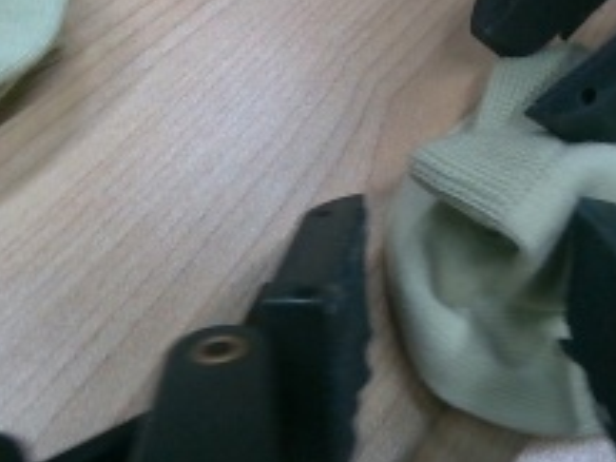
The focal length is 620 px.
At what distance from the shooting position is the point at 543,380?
0.095 metres

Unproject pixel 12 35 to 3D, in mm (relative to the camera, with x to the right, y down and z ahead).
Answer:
(-49, -33, 113)

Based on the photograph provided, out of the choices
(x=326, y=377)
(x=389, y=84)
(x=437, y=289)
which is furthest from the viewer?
(x=389, y=84)

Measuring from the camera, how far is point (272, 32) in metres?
0.138

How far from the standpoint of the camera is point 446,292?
0.345ft

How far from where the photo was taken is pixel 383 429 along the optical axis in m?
0.101

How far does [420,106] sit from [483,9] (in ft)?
0.078

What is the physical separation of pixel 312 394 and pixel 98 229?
0.058m

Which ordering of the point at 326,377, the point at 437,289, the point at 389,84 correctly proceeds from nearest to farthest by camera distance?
1. the point at 326,377
2. the point at 437,289
3. the point at 389,84

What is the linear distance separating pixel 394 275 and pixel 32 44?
7.2cm

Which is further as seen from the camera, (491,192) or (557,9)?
(557,9)

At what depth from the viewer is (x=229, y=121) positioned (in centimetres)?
12.6

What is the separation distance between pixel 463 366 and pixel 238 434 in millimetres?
53

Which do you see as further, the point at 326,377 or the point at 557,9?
the point at 557,9

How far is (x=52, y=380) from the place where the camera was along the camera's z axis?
0.103 metres

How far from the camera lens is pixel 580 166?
0.285 feet

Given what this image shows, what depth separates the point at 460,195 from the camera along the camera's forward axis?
3.51 inches

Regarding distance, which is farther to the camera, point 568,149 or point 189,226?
point 189,226

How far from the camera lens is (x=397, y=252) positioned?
108 mm

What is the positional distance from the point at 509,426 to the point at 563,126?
0.055 m

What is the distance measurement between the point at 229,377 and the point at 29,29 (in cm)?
7.8

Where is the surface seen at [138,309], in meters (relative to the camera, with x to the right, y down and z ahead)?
(-0.027, 0.013, 0.108)

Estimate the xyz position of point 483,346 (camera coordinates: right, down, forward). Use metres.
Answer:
(0.030, 0.020, 0.101)
